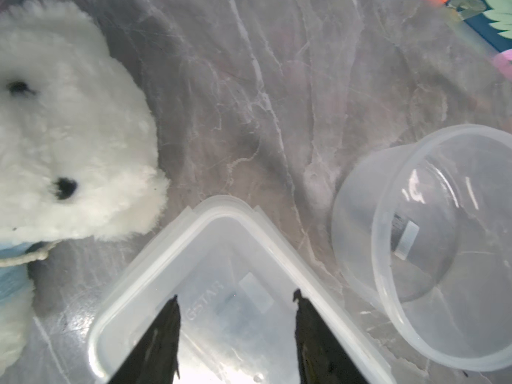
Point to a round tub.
456,247

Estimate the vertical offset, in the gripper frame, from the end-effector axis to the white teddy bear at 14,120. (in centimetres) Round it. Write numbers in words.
up: six centimetres

